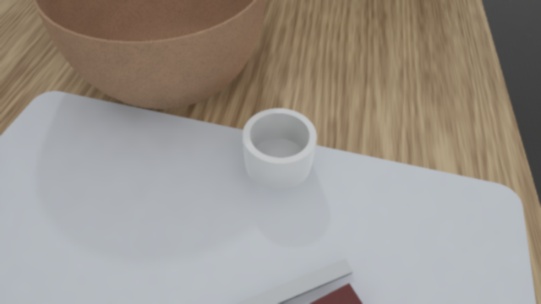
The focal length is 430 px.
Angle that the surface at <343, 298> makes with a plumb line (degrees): 90 degrees
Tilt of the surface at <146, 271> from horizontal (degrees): 0 degrees
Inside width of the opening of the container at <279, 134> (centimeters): 4.4 centimetres
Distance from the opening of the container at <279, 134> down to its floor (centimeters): 2.8 centimetres
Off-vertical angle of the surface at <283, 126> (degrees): 1 degree
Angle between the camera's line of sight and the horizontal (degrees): 50 degrees
